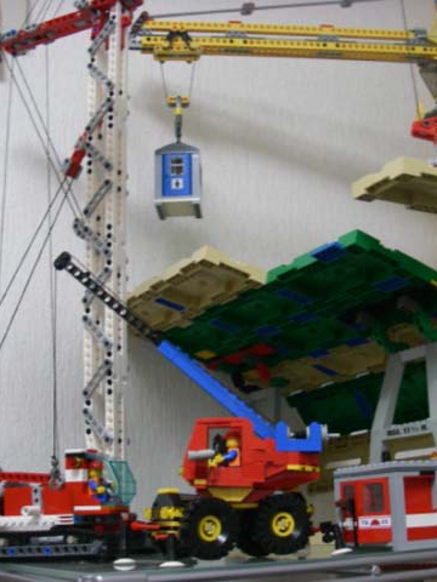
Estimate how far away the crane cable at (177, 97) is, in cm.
96.3
